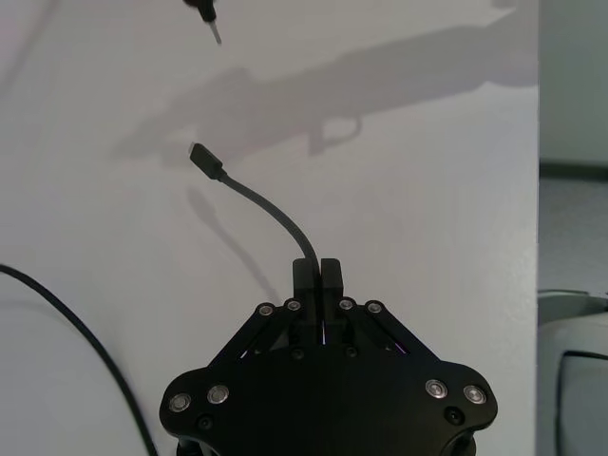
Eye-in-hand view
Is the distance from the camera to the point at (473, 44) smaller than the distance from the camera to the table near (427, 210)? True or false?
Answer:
false
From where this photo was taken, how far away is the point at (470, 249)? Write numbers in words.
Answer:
nine inches
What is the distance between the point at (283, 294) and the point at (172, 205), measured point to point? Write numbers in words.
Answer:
five inches
